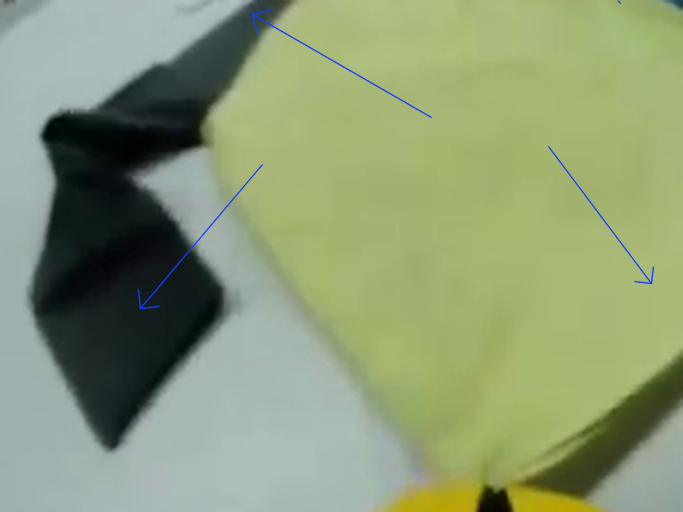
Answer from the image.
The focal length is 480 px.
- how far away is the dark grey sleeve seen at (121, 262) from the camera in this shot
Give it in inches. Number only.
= 9
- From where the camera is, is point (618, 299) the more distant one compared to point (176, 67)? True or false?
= False.
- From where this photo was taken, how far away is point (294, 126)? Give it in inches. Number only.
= 10
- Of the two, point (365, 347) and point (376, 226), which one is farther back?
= point (376, 226)
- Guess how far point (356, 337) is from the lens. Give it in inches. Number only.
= 7
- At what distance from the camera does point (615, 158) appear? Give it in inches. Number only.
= 7
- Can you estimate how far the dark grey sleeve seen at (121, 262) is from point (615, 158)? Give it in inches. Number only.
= 9
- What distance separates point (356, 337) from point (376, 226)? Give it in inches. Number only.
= 2
